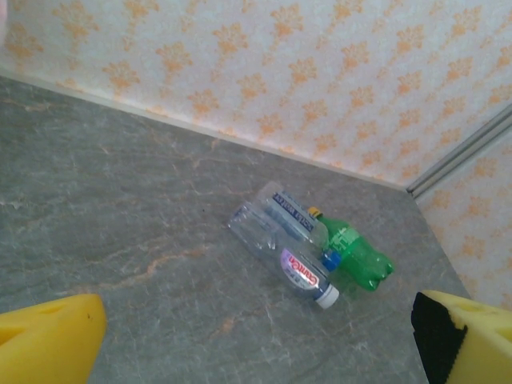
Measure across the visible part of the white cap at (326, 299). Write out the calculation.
Actual size ≈ 3.1 cm
Edge pixels: (320, 306), (336, 289)
Size in pixels = √((336 − 320)² + (306 − 289)²) = 23 px
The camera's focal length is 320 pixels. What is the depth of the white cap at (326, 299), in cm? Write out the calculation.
Depth = focal length × actual size ÷ size in pixels = 320 × 3.1 ÷ 23 = 43.1 cm
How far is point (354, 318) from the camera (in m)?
0.47
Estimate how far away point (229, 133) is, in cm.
63.5
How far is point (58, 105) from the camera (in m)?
0.46
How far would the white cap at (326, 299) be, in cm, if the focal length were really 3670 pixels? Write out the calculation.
Depth = focal length × actual size ÷ size in pixels = 3670 × 3.1 ÷ 23 = 494.7 cm
